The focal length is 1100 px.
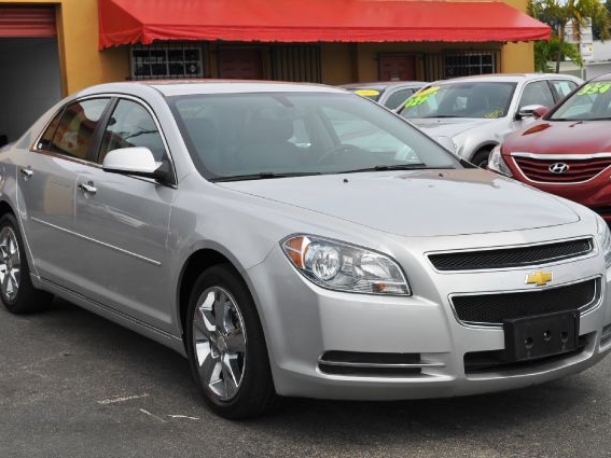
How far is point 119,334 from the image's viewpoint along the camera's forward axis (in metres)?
6.60

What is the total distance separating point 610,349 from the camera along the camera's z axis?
4.84m

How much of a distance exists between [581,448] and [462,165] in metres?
2.00

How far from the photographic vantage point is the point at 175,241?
5056mm

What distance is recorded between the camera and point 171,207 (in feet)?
17.0

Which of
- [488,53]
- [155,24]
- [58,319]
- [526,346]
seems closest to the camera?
[526,346]

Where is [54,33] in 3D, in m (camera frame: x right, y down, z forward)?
(-4.55, -3.53, 19.82)

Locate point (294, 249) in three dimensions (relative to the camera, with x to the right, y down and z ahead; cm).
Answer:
(-4, 8, 441)

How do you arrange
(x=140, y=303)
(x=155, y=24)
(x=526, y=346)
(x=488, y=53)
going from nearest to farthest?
1. (x=526, y=346)
2. (x=140, y=303)
3. (x=155, y=24)
4. (x=488, y=53)

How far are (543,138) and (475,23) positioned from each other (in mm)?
14208

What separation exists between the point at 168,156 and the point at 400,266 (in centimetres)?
163

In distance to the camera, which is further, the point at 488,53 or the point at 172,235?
the point at 488,53

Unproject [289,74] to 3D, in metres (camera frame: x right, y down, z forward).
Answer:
(-0.34, -3.25, 23.14)

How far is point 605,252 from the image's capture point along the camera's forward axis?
485 centimetres

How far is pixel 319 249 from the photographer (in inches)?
172

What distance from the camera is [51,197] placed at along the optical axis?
255 inches

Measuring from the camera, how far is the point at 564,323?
14.6 feet

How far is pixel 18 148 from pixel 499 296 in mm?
4095

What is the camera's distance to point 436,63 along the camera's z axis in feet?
84.0

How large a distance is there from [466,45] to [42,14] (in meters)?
10.7

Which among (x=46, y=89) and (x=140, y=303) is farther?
(x=46, y=89)

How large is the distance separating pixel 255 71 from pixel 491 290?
1886 cm
